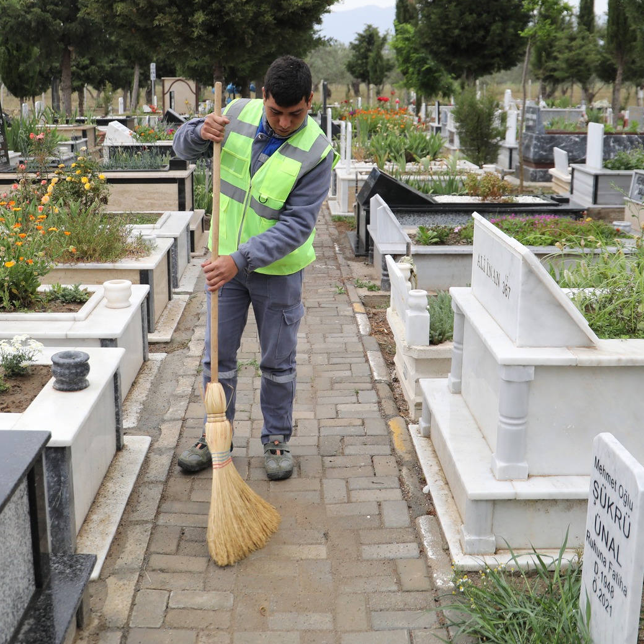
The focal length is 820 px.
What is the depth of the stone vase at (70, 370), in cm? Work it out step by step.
Edges: (71, 349), (71, 391)
Real size ≈ 19.6 cm
Size in pixels = 391 − 349 = 42 px
Distance = focal length × real size / size in pixels = 820 × 19.6 / 42 = 382.7 cm
